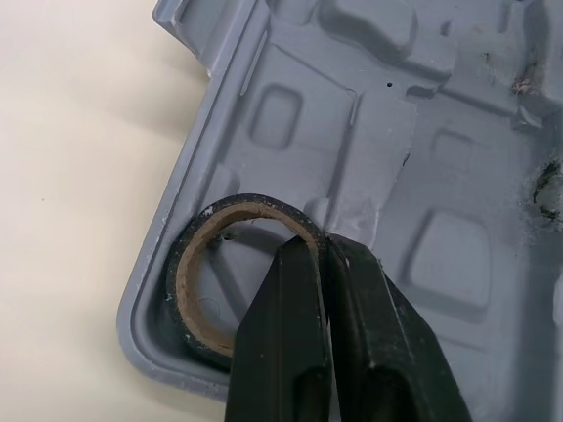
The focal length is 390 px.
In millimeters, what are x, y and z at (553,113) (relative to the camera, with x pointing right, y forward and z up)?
(94, 130, 34)

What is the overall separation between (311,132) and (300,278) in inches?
2.37

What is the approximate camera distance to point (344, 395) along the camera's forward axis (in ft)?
0.21

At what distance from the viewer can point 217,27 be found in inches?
4.27

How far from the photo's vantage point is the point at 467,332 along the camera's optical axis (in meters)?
0.11

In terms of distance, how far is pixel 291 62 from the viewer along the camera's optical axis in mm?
127

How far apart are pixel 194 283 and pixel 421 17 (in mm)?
129

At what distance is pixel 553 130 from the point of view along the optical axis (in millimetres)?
129

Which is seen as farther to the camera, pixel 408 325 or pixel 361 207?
pixel 361 207

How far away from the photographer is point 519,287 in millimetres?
118

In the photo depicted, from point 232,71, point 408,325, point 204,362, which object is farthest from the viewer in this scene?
point 232,71

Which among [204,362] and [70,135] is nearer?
[204,362]

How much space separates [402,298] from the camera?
7.1 centimetres

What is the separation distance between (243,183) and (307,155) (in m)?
0.02

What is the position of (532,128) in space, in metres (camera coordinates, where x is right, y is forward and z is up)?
(0.090, 0.135, 0.030)

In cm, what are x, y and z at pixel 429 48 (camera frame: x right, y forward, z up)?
(5.1, 13.0, 5.6)

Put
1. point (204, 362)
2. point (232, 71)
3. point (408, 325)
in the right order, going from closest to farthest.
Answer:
point (408, 325) < point (204, 362) < point (232, 71)

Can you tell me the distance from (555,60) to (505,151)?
0.04 metres

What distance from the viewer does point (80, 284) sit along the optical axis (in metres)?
0.11

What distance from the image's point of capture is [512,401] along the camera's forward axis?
0.11 meters

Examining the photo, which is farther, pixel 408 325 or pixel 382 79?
pixel 382 79

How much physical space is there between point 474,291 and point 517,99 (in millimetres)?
74
